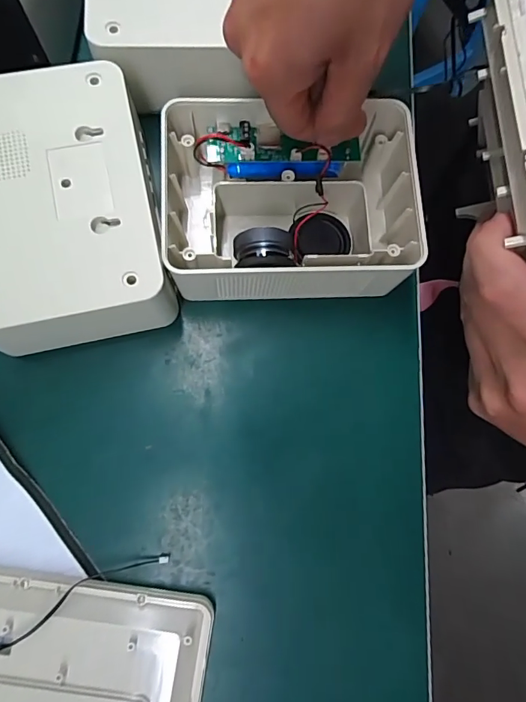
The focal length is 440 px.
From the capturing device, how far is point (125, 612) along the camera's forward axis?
22.5 cm

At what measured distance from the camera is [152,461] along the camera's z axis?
0.26m

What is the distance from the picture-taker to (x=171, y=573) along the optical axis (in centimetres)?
24.2

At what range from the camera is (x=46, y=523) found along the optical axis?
241 millimetres

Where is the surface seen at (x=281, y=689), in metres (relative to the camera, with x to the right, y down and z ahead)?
(0.009, 0.169, 0.220)

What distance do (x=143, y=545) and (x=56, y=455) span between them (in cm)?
7.0

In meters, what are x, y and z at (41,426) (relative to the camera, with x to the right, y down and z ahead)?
(-0.126, 0.043, 0.253)

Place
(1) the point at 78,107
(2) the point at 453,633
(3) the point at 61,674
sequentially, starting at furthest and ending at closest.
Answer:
(2) the point at 453,633
(1) the point at 78,107
(3) the point at 61,674

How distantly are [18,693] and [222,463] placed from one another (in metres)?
0.14

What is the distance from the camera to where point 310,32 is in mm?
179

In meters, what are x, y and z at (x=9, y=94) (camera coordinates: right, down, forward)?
(-0.134, -0.135, 0.234)

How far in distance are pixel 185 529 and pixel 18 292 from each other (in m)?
0.15

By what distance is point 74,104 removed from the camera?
234mm

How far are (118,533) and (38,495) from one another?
0.05 meters

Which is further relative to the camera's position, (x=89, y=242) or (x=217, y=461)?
(x=217, y=461)

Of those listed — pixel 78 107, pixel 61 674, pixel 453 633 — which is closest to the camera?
pixel 61 674

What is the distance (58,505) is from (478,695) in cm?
116.4

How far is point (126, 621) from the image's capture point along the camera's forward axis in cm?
22.3

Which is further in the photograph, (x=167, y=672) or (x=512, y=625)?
(x=512, y=625)

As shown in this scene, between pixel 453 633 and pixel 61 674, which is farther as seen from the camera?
pixel 453 633

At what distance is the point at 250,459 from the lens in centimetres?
26.2

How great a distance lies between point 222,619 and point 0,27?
34.3 cm

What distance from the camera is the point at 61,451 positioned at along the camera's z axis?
0.25 metres
